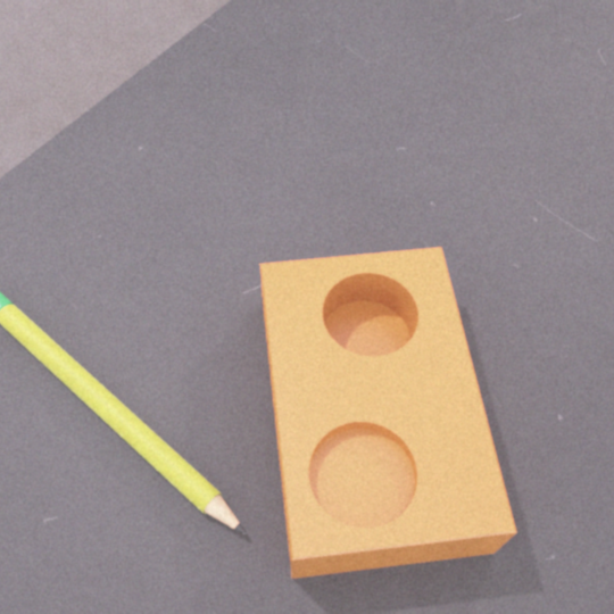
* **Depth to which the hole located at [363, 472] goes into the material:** 0.6 cm
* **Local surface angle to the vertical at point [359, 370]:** 90°
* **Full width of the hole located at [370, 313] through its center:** 3.3 cm
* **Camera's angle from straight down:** 31°
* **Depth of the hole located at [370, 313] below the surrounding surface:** 1.9 cm
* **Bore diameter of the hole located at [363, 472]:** 3.3 cm
